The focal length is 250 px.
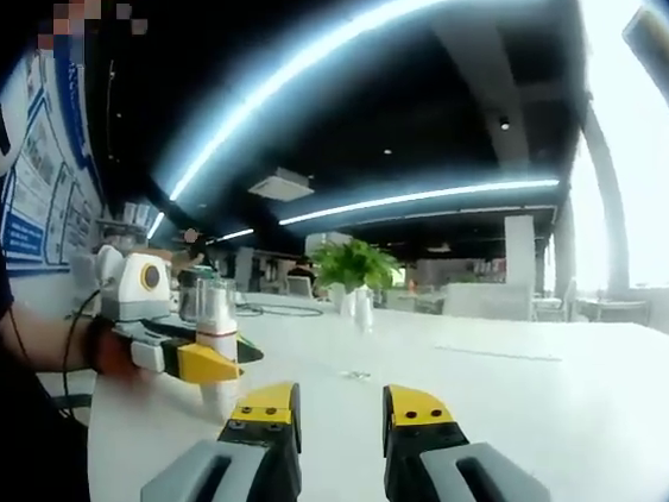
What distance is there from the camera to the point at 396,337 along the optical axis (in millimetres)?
607

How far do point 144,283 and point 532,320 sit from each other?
1.267 m

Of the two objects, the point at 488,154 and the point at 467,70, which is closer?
the point at 467,70

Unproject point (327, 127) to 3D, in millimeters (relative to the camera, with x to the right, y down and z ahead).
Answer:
(-102, -1503, 2830)

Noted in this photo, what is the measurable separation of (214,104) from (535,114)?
3.622m

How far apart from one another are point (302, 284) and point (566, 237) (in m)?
4.442

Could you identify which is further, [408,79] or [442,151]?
[442,151]

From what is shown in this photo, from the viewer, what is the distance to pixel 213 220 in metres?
5.464

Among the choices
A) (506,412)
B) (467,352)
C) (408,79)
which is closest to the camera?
(506,412)

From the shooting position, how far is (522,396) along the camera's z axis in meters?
0.198

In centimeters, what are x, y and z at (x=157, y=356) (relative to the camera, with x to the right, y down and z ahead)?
(-13.5, 7.6, 14.4)

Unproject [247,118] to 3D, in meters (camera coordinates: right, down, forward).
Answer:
(-1.083, -1.643, 2.687)

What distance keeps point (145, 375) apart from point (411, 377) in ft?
1.158

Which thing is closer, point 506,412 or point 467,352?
point 506,412

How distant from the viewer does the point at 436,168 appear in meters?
3.295

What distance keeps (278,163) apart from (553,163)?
4089mm

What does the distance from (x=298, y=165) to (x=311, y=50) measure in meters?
2.067

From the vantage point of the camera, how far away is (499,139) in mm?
2397

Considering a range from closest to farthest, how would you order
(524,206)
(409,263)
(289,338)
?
(289,338)
(524,206)
(409,263)

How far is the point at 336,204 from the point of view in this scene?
4.709 meters

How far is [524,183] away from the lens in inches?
119.84

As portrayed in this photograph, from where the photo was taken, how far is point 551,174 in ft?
8.583

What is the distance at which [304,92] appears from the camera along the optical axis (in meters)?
2.292
